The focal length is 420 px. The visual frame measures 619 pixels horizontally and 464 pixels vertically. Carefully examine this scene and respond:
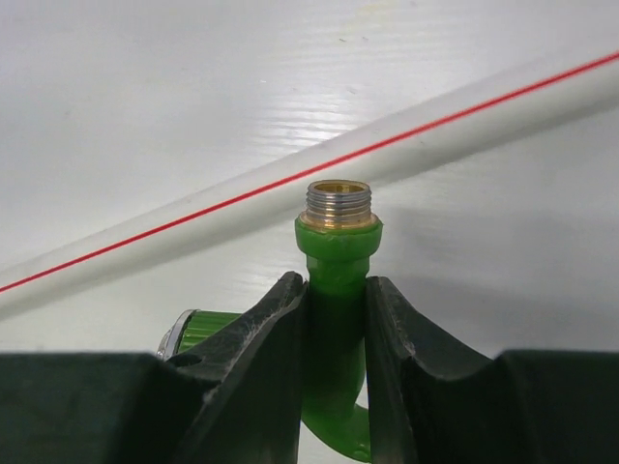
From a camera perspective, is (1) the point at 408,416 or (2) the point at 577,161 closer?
(1) the point at 408,416

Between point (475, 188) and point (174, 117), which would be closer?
point (475, 188)

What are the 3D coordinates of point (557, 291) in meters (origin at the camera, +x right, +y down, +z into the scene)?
(0.112, 0.027, 0.179)

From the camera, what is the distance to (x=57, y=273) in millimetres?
257

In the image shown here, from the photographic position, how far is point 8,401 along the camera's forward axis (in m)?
0.033

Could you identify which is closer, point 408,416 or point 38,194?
point 408,416

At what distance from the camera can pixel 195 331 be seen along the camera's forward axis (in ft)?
0.468

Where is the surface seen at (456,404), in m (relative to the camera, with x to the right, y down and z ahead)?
(0.017, 0.020, 0.046)

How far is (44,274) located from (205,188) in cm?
11.3

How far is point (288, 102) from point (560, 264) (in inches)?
5.95

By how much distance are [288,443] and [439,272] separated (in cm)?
12.4

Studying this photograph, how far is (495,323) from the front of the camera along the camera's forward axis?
0.190m

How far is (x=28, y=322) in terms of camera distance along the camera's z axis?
295mm

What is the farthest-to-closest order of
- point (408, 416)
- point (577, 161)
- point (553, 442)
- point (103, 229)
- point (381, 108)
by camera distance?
point (103, 229) > point (381, 108) > point (577, 161) > point (408, 416) > point (553, 442)

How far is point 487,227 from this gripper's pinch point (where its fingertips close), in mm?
84

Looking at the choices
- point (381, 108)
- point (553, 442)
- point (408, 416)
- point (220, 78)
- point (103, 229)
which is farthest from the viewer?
point (103, 229)

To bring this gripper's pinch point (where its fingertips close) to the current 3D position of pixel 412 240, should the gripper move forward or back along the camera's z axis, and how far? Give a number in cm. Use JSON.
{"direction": "forward", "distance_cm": 5.1}

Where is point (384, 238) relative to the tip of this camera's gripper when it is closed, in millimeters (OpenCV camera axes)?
(27, -14, 55)

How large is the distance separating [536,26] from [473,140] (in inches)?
2.14

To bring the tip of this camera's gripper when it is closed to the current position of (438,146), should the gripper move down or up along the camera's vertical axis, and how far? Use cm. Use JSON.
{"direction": "up", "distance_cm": 5.8}

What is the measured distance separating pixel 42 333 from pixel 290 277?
0.777 feet

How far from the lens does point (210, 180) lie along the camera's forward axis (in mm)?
234

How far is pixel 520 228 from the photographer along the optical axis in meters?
0.182

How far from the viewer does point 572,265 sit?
0.176 m

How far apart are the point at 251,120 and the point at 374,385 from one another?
6.11 inches

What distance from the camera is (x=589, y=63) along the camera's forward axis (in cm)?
16.5

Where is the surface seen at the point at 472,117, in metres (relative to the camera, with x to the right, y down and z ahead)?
(0.074, -0.052, 0.183)
